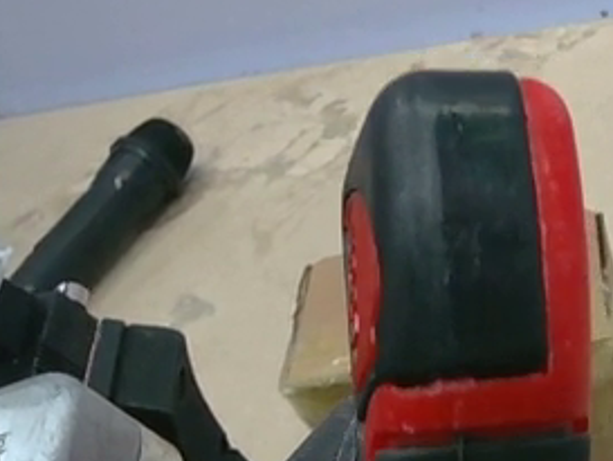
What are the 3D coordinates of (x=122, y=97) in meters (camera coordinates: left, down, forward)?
(0.148, -0.107, 0.774)

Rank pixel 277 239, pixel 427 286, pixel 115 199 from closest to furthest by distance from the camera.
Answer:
1. pixel 427 286
2. pixel 277 239
3. pixel 115 199

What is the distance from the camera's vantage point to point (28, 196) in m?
0.694

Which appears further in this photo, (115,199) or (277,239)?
(115,199)

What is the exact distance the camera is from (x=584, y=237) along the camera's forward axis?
6.8cm

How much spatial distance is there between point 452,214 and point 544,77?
520 mm

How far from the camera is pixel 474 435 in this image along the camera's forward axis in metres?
0.068

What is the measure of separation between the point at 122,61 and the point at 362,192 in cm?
73.9

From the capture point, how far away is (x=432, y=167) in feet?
0.221

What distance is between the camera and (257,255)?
532 millimetres

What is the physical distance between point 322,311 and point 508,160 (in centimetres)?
24.9

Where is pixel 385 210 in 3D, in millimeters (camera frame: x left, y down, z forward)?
(-6, -2, 69)

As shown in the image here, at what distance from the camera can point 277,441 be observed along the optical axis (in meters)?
0.415

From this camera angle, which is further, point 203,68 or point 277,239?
point 203,68

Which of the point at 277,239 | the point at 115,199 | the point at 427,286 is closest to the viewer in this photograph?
the point at 427,286

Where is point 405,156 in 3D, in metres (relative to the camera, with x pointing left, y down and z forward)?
(-0.008, -0.006, 0.068)

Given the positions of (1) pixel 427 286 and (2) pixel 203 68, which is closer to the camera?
(1) pixel 427 286

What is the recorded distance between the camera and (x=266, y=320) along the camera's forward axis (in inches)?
19.02

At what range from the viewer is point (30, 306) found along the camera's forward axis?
12.9 centimetres

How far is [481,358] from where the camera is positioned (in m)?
0.066

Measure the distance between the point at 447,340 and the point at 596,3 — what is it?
23.54 inches

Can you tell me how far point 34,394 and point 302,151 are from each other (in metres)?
0.489

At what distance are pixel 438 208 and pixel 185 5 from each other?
0.688 meters
